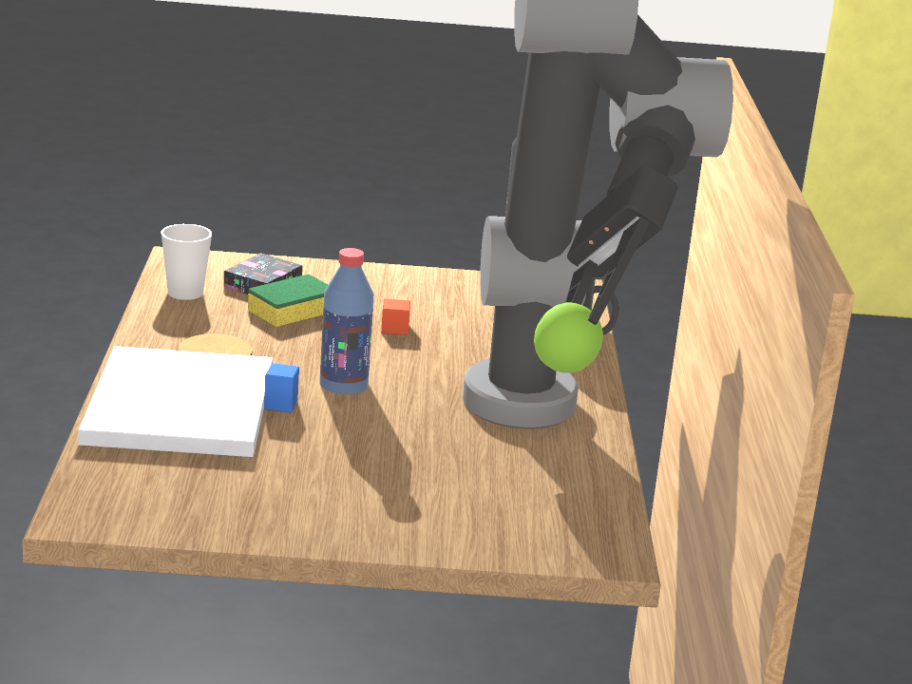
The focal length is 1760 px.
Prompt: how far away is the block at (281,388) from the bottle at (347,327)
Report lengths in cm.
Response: Around 11 cm.

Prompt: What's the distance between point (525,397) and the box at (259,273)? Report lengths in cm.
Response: Around 51 cm.

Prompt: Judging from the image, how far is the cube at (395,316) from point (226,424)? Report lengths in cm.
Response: Around 38 cm.

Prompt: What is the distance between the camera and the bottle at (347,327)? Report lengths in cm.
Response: Around 215 cm.

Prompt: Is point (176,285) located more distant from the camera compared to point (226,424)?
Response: Yes.

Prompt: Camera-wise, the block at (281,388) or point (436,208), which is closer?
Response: The block at (281,388).

